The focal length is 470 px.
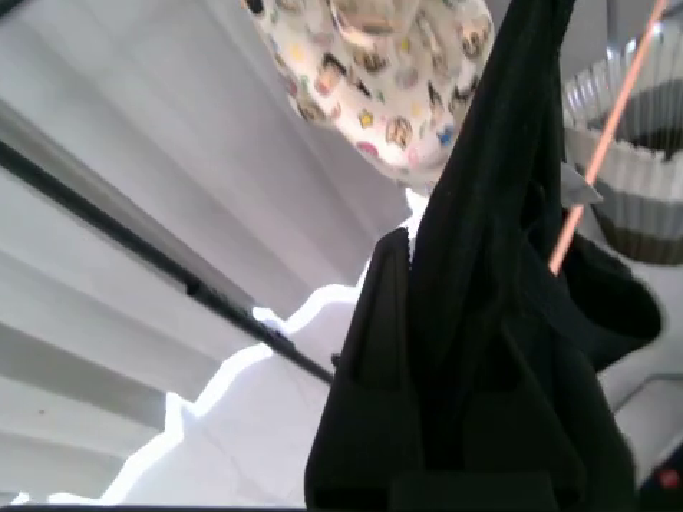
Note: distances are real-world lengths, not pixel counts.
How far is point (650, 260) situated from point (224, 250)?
1.072 meters

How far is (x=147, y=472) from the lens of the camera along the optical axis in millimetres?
1402

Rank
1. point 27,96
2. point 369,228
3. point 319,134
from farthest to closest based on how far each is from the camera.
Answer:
point 369,228 → point 319,134 → point 27,96

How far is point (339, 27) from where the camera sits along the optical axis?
0.564m

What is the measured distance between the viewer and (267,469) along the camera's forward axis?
4.204 feet

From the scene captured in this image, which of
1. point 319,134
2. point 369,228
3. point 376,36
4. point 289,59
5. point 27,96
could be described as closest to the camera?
point 376,36

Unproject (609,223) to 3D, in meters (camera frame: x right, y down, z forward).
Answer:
(0.654, -0.081, 1.099)

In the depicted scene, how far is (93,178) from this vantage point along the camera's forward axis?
3.210ft

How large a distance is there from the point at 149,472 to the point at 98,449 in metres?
0.158

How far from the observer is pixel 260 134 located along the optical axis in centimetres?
109.2

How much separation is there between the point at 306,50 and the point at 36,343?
913mm

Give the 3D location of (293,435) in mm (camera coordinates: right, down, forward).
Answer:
(-131, 495, 1302)

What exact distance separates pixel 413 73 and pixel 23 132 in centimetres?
71.3

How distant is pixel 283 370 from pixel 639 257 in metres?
1.018

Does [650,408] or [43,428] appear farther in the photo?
[43,428]

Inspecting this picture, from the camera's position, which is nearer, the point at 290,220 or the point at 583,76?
the point at 583,76

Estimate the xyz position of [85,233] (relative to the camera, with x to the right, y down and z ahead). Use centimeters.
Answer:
(-53.1, -4.8, 101.0)

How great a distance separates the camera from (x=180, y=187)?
1076mm

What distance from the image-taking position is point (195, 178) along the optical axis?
108.3 centimetres

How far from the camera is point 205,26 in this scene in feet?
2.962

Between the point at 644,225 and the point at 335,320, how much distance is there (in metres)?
0.864

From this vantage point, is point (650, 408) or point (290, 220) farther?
point (290, 220)

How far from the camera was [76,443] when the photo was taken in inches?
51.97
